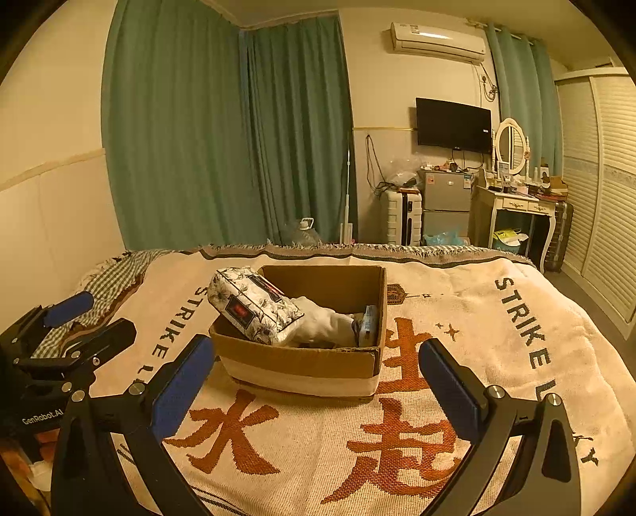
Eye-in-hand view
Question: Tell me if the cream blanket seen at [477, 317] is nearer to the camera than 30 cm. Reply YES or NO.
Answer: NO

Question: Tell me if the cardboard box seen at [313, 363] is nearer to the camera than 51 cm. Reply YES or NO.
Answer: YES

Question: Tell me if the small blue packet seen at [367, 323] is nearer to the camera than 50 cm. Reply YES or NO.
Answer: YES

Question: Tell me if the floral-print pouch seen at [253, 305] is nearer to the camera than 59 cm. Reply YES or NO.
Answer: YES

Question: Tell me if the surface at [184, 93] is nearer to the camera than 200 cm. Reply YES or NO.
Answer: YES

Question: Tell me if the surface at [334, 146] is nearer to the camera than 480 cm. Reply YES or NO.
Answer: YES

